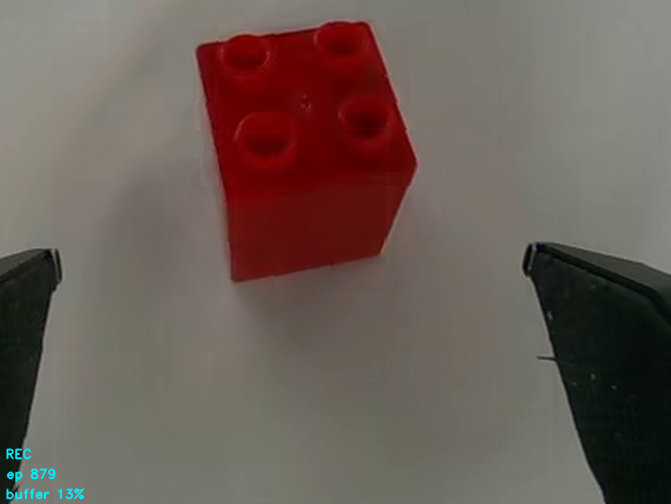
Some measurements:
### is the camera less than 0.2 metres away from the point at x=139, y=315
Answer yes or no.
yes

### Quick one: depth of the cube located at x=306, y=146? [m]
0.112 metres

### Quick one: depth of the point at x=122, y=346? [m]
0.127 metres

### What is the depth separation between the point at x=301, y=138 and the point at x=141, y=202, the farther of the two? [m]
0.028 metres

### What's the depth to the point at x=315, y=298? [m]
0.137 metres

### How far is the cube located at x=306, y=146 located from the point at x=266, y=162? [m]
0.008 metres

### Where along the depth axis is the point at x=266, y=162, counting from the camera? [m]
0.108 metres

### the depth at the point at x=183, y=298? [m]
0.134 metres

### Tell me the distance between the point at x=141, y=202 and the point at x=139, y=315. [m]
0.025 metres

